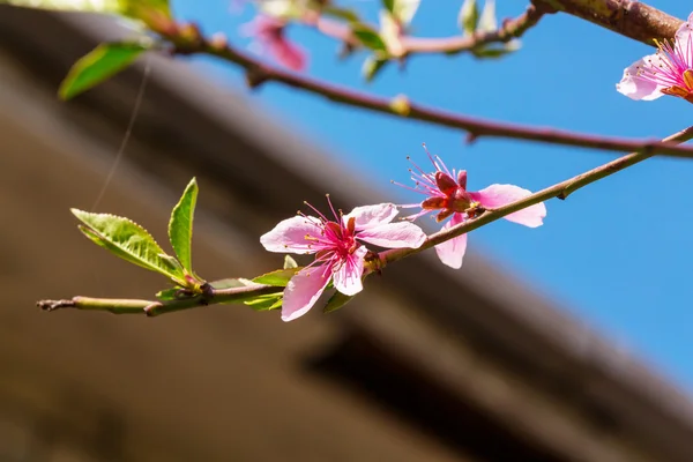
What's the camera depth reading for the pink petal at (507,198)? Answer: 33.9 centimeters
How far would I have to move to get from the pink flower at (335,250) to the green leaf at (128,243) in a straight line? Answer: 5.8 centimeters
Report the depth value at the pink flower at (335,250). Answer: 36.8 centimeters
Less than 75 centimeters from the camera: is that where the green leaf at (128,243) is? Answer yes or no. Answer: yes
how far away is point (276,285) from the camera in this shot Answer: 32.6 centimeters
